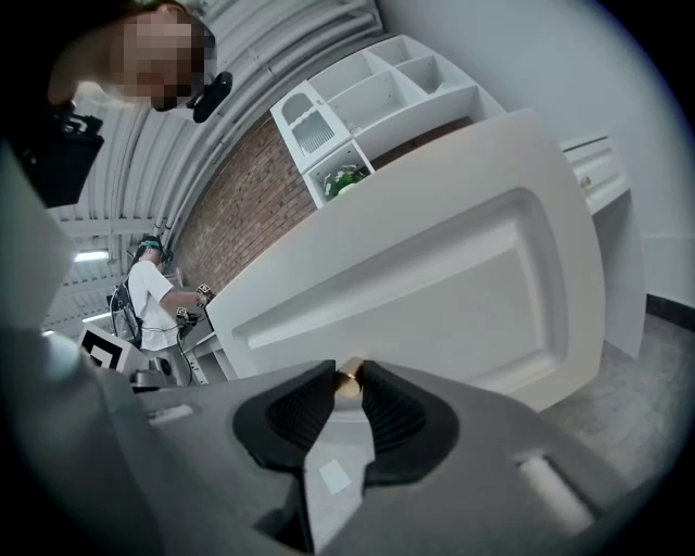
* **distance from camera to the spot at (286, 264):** 4.6 inches
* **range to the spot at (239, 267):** 54.4 inches
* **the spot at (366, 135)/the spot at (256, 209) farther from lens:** the spot at (256, 209)
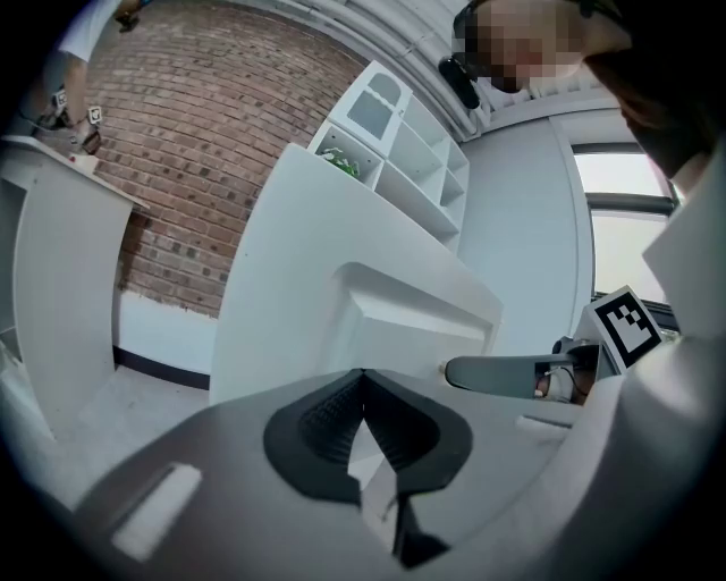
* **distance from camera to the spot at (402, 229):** 4.6 inches
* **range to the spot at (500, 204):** 43.8 inches
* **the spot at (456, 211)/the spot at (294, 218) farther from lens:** the spot at (456, 211)
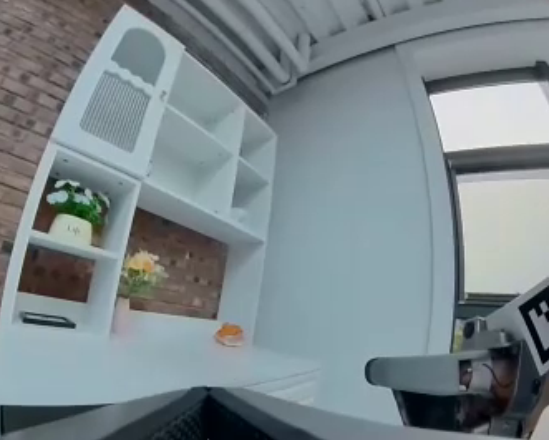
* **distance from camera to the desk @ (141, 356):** 18.9 inches
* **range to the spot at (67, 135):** 20.5 inches
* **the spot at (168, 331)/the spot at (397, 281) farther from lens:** the spot at (397, 281)
